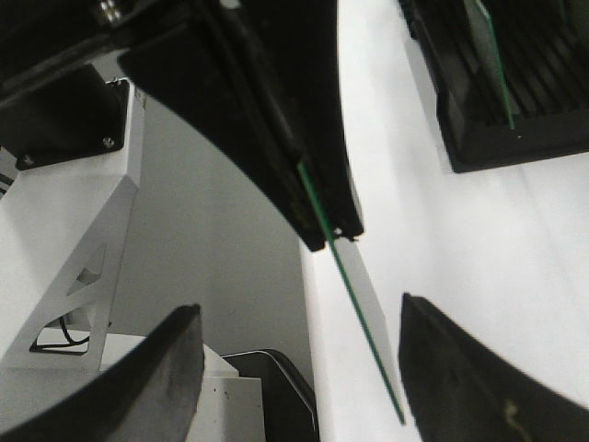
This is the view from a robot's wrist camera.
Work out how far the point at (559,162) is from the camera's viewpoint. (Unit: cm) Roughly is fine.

29 cm or so.

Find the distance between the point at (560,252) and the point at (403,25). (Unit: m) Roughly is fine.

~0.23 m

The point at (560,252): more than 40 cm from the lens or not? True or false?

False.

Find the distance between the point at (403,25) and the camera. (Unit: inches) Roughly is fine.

Around 15 in.

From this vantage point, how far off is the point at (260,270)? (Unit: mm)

Approximately 1165 mm.

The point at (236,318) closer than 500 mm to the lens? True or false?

False.

